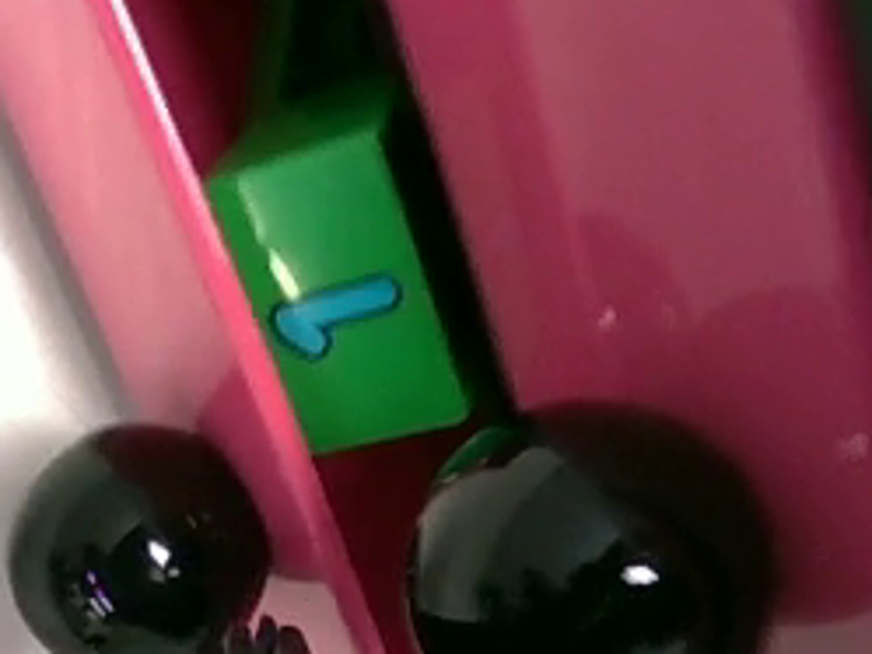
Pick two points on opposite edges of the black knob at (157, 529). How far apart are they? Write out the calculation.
Real size ~ 3.0 cm
Edge pixels: (29, 626), (233, 473)
Apparent size = sqrt((233 - 29)**2 + (626 - 473)**2) = 255 px
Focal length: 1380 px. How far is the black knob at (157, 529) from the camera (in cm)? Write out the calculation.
Distance = focal length * real size / apparent size = 1380 * 3.0 / 255 = 16.2 cm
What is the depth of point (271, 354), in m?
0.139
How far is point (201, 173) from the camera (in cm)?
13.5
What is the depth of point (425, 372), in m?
0.136
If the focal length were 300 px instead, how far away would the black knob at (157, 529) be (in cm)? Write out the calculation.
Distance = focal length * real size / apparent size = 300 * 3.0 / 255 = 3.5 cm
